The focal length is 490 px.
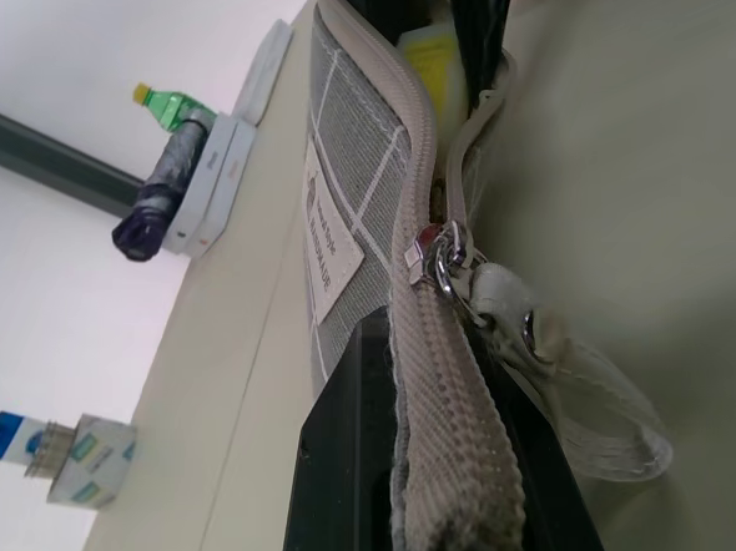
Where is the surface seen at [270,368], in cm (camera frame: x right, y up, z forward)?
(-5.7, -5.4, 28.6)

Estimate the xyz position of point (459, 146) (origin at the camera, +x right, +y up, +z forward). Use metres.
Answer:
(0.020, 0.028, 0.107)

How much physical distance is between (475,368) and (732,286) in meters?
0.058

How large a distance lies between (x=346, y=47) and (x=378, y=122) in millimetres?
28

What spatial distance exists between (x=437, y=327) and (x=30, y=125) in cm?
103.9

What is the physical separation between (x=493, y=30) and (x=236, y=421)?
0.834 feet

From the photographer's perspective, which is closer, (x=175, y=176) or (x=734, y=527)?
(x=734, y=527)

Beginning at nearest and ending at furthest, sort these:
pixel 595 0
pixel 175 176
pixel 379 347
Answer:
1. pixel 379 347
2. pixel 595 0
3. pixel 175 176

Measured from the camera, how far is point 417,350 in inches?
2.54

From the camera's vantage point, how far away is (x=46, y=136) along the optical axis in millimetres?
855

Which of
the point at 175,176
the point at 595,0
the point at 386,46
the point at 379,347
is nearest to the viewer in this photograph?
the point at 379,347

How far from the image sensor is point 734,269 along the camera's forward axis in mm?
90

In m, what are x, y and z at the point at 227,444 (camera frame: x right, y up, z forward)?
(-0.084, -0.102, 0.294)

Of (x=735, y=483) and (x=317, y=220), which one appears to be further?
(x=317, y=220)

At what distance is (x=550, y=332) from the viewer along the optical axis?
2.99 inches

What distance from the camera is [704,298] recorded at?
0.091 metres

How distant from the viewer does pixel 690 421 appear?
0.084 metres

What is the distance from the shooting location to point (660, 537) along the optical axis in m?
0.081

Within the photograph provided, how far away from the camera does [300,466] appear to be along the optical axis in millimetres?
68

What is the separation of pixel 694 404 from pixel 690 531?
0.79 inches

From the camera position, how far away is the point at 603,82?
0.137 meters

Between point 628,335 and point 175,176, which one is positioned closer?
point 628,335

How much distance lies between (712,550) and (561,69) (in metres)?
0.133
